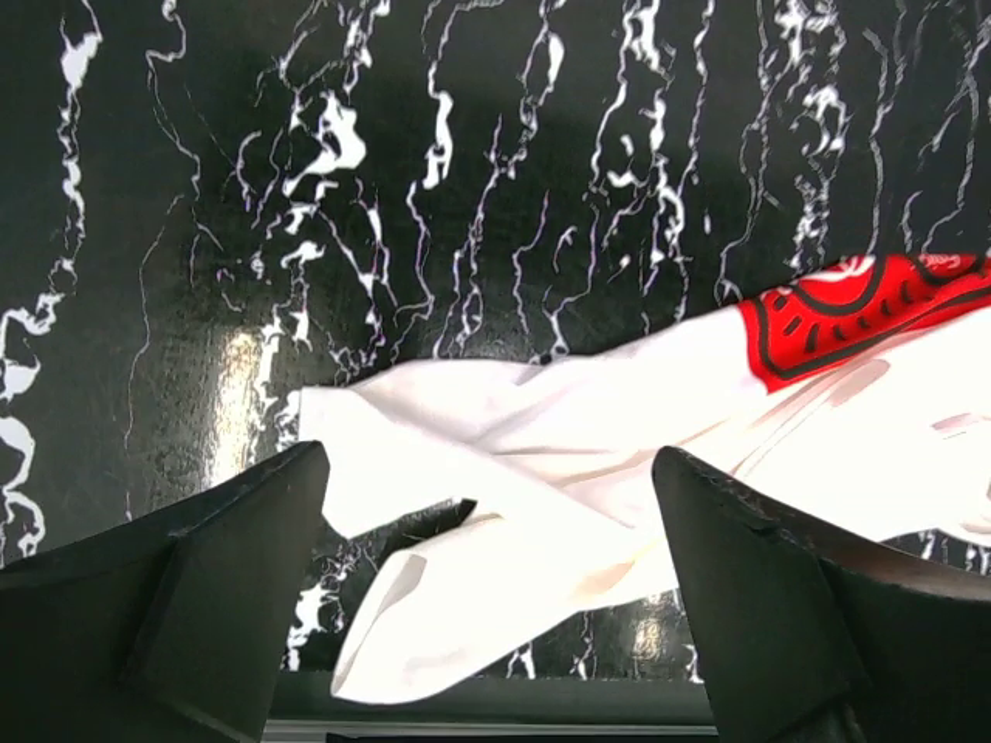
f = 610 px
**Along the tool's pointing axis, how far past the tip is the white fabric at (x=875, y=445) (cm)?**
12.5 centimetres.

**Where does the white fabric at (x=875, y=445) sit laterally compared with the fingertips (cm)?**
23.2 centimetres to the right.

